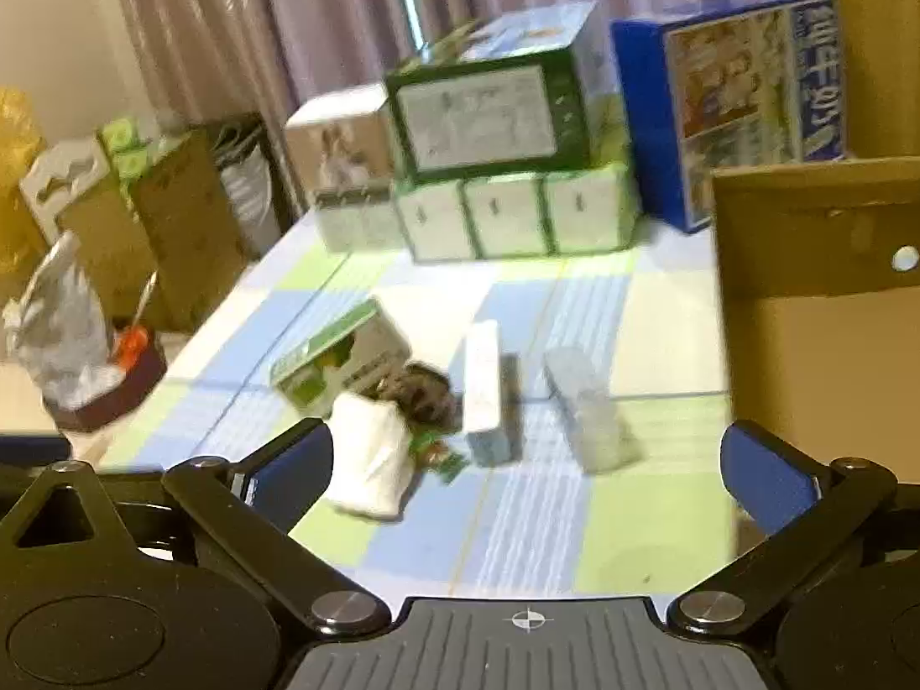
<question>Range to the open cardboard box near (x=916, y=333)?</question>
<answer>45.5 centimeters</answer>
<question>Range to the blue-printed pack near (x=586, y=409)?</question>
<answer>40.7 centimeters</answer>
<question>Range to the green carton near (x=341, y=357)?</question>
<answer>51.0 centimeters</answer>
<question>Range to the long white box near (x=485, y=391)?</question>
<answer>46.1 centimeters</answer>
<question>Range to the foil bag near (x=64, y=333)?</question>
<answer>106.1 centimeters</answer>
<question>Range to the blue box near (x=748, y=96)?</question>
<answer>62.7 centimeters</answer>
